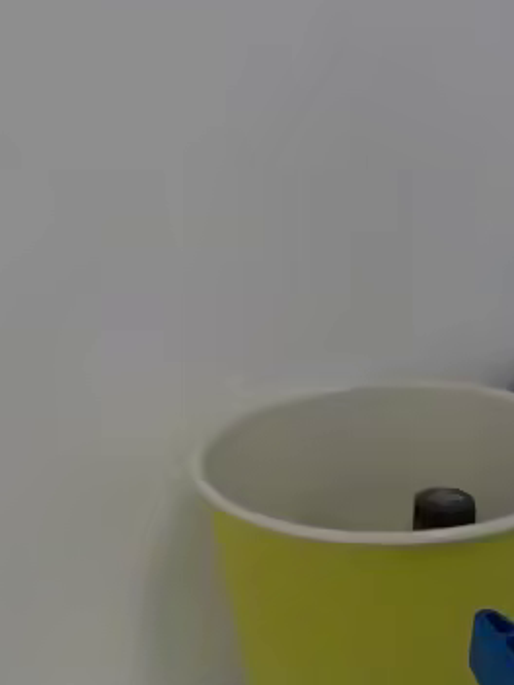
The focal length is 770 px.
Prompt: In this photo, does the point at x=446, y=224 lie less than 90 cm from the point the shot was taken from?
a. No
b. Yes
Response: b

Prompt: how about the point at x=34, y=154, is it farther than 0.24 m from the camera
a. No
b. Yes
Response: b

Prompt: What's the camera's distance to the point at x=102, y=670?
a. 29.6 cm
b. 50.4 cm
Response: b

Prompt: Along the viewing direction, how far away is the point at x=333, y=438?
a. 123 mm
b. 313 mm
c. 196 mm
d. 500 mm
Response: d

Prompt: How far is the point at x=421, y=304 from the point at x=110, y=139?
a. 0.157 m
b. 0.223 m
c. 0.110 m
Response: b

